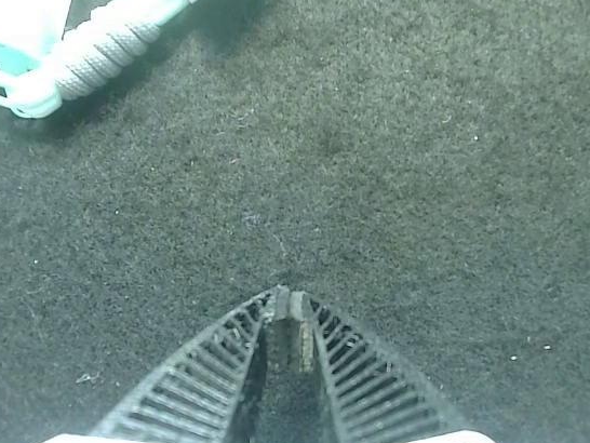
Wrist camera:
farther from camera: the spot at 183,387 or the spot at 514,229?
the spot at 514,229
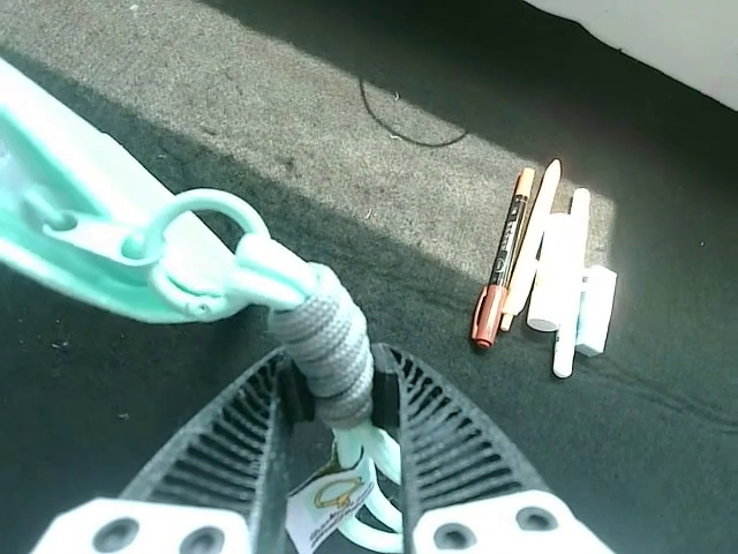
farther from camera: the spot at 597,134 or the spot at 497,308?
the spot at 597,134
